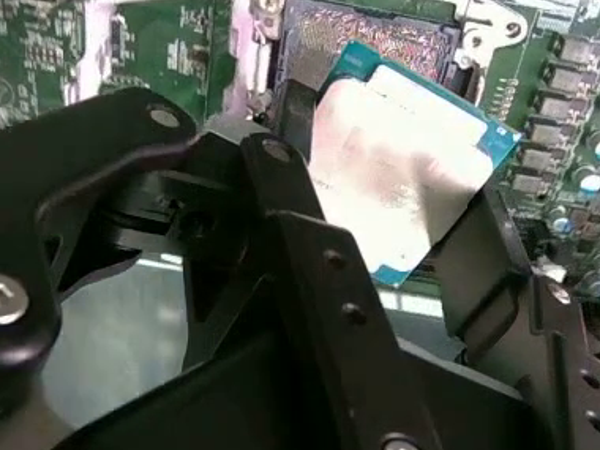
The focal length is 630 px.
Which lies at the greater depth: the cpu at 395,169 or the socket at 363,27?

The farther one is the socket.

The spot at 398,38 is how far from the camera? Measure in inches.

Roughly 8.2 inches.

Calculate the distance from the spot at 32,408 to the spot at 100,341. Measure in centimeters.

Best guess: 17.0 centimeters.

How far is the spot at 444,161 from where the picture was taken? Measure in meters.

Close to 0.147 meters.

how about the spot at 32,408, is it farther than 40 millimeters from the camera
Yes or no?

yes

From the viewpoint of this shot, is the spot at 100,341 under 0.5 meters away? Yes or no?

yes

